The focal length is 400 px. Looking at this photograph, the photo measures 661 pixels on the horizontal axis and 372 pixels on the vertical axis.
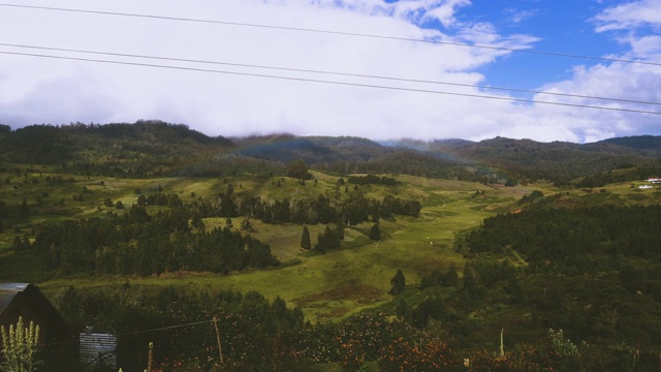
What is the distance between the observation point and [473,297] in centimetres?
4350

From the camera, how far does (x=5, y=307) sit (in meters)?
22.5

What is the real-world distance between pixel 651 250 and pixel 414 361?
57.4m

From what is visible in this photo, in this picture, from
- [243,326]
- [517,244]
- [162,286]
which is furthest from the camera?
[517,244]

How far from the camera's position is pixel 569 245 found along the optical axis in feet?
202

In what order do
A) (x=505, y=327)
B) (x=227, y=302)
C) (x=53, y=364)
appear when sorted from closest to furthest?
(x=53, y=364)
(x=505, y=327)
(x=227, y=302)

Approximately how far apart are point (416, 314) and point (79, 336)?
26.2 meters

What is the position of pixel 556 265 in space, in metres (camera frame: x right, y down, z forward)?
(31.21, 10.93, 55.59)

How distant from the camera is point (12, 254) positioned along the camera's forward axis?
6956 centimetres

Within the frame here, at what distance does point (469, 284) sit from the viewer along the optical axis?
47.1m

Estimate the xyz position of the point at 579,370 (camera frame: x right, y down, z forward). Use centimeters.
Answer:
(1057, 781, 1703)

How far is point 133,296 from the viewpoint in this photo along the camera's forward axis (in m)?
42.0

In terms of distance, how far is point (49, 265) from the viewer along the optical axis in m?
65.3

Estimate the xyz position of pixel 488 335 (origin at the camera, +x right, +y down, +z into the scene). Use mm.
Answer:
(12269, 11626, 31312)

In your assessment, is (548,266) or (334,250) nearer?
(548,266)

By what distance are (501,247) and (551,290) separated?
32.4 m

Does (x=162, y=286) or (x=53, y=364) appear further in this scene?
(x=162, y=286)

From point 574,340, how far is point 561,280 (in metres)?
17.3

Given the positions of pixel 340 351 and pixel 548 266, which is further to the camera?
pixel 548 266

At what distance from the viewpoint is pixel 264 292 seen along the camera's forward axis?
55.5 m

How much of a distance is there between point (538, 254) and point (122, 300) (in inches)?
2266

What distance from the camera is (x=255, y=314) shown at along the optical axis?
33781 millimetres

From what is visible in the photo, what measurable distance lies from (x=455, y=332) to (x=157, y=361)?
877 inches
